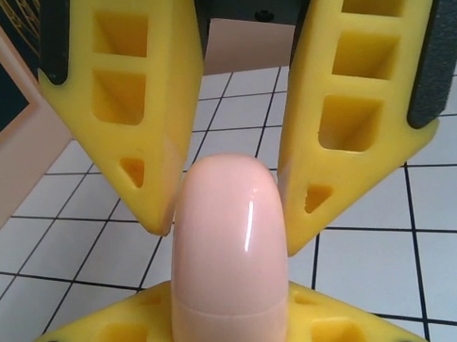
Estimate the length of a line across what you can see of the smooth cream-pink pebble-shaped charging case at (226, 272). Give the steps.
Actual span ≈ 1.9 cm
Endpoints: (172, 272), (287, 272)
Apparent span = 287 − 172 = 115 px
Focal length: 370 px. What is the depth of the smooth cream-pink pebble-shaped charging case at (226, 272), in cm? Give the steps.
Depth = focal length × actual span / apparent span = 370 × 1.9 / 115 = 6.1 cm
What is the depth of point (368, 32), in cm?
6.6
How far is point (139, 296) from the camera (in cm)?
7.9
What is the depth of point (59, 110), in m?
0.07
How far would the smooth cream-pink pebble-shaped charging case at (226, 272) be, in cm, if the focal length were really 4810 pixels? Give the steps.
Depth = focal length × actual span / apparent span = 4810 × 1.9 / 115 = 79.5 cm
